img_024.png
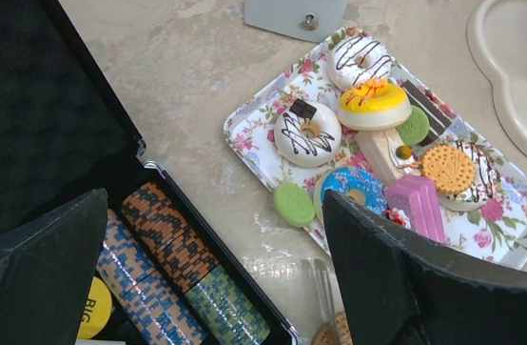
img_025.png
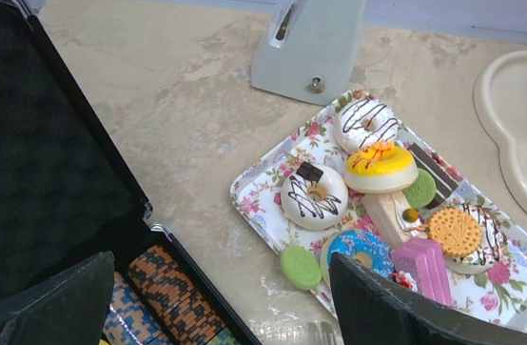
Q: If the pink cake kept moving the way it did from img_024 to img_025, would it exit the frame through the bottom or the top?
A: the bottom
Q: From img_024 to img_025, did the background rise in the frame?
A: no
